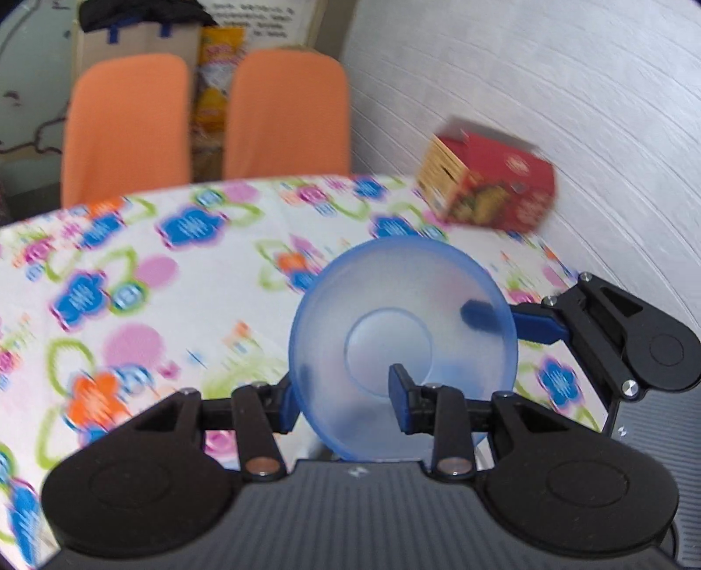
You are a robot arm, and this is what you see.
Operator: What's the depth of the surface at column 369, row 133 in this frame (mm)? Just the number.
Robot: 1036
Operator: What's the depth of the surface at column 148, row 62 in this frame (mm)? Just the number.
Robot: 506
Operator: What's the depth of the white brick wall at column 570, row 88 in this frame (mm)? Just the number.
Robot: 437
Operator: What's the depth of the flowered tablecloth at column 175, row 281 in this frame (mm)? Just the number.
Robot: 302
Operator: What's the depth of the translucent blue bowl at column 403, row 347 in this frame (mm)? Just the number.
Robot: 142
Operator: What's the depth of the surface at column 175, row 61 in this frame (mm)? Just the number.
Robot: 538
